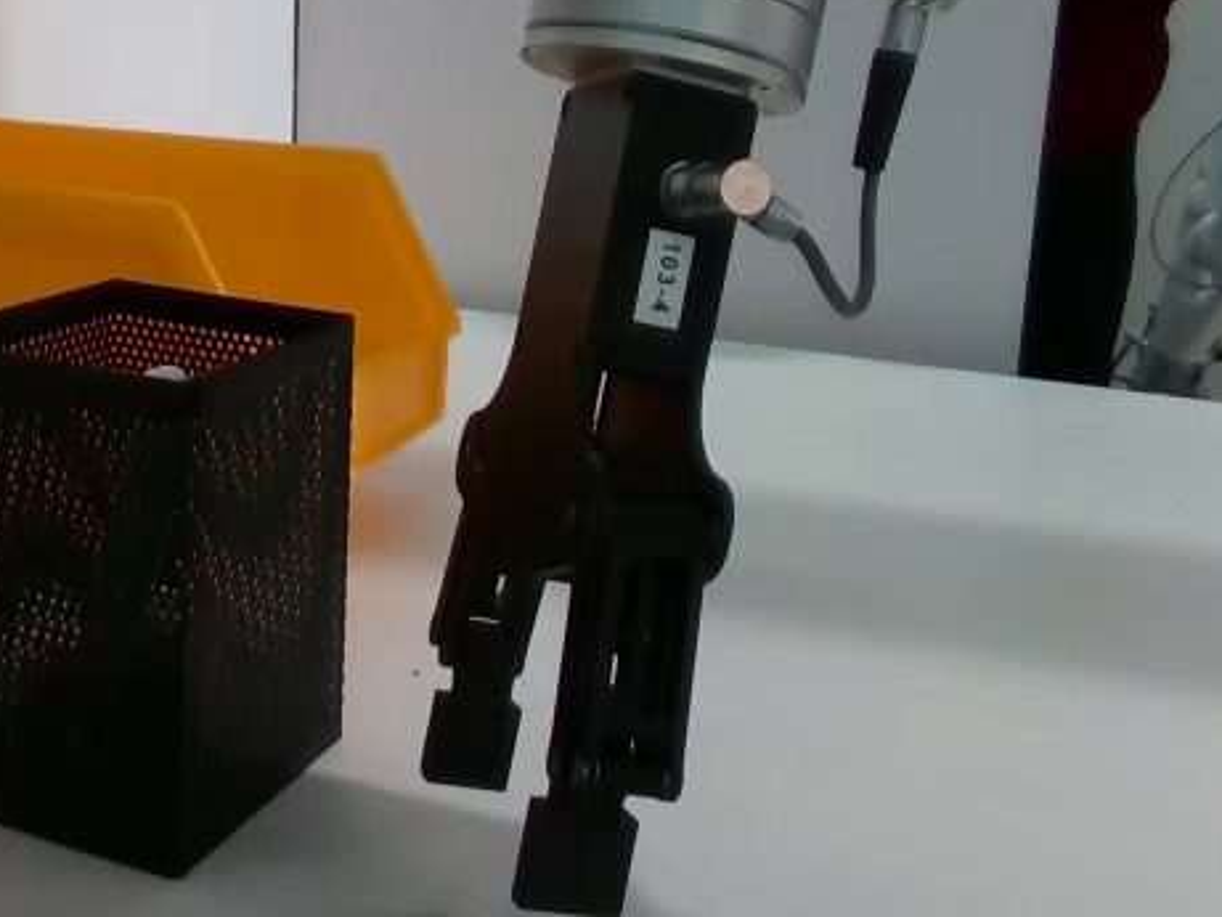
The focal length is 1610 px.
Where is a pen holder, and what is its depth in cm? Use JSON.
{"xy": [133, 602], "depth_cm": 33.4}
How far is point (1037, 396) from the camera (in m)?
0.745
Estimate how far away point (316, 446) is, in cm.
37.2
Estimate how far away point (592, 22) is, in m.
0.304
